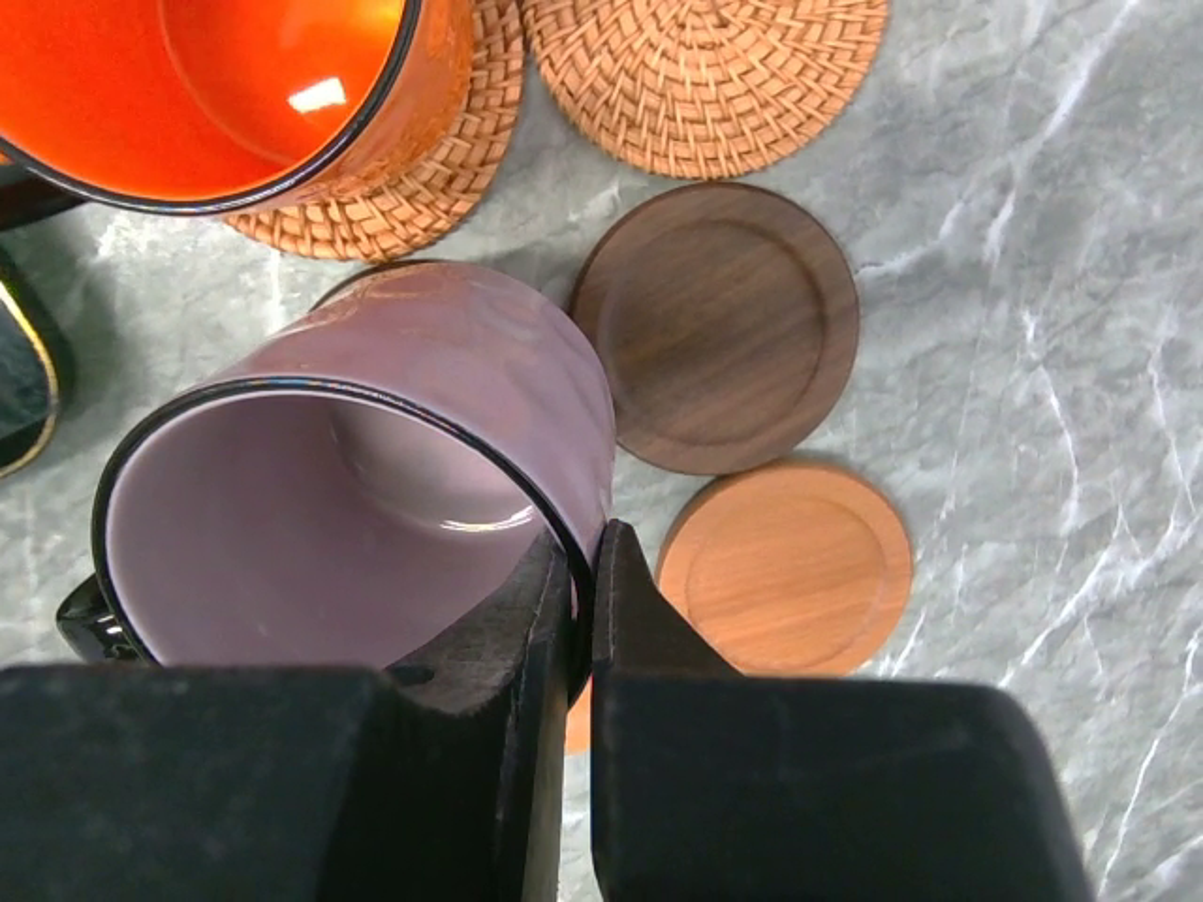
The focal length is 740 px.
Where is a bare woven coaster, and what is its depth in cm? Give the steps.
Position in the image: (690, 89)
Endpoints: (551, 89), (856, 89)
Size in pixels = 856 - 551 = 305 px
True size ≈ 8.5 cm
Depth = focal length × true size / size in pixels = 740 × 8.5 / 305 = 20.6 cm
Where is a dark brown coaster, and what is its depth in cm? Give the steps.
Position in the image: (717, 309)
Endpoints: (673, 190), (772, 458)
Size in pixels = √((772 - 673)² + (458 - 190)²) = 286 px
True size ≈ 8.8 cm
Depth = focal length × true size / size in pixels = 740 × 8.8 / 286 = 22.8 cm
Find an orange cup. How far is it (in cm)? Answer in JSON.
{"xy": [194, 108], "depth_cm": 18.3}
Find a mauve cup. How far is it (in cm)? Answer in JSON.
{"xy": [341, 493], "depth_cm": 18.9}
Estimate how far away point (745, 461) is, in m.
0.239
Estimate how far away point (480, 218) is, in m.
0.217
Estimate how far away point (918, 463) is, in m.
0.250
